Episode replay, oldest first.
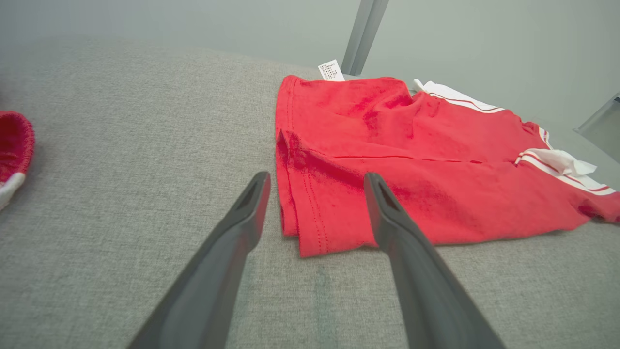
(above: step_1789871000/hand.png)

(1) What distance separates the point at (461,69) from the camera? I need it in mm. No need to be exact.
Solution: 602 mm
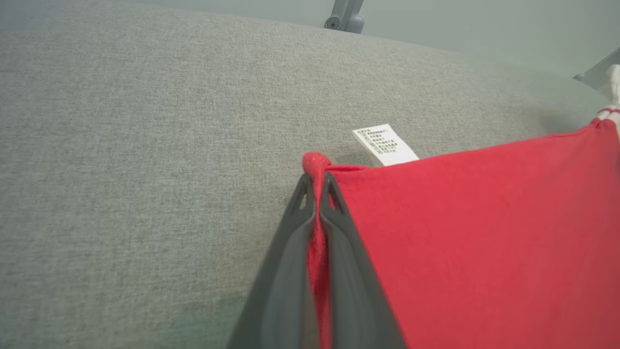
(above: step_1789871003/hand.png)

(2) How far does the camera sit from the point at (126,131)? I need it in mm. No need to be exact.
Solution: 130 mm
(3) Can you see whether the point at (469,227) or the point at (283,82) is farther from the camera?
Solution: the point at (283,82)
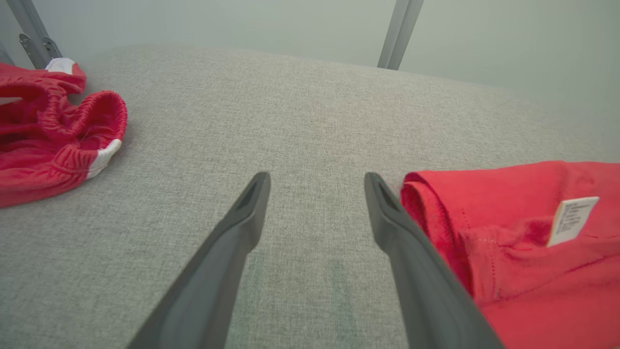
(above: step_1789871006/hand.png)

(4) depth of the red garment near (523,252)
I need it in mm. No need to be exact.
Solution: 138 mm
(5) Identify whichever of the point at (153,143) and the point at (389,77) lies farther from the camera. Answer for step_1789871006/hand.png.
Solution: the point at (389,77)
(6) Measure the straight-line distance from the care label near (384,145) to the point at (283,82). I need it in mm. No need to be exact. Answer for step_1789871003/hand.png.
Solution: 88 mm
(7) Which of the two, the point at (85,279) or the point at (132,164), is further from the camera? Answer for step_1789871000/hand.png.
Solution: the point at (132,164)
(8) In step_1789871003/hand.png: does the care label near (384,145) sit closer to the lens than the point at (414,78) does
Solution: yes
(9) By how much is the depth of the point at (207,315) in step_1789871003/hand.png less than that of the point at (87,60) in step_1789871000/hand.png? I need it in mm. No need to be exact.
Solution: 139 mm
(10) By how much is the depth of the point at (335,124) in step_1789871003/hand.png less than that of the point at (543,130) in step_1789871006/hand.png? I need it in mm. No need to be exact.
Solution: 112 mm
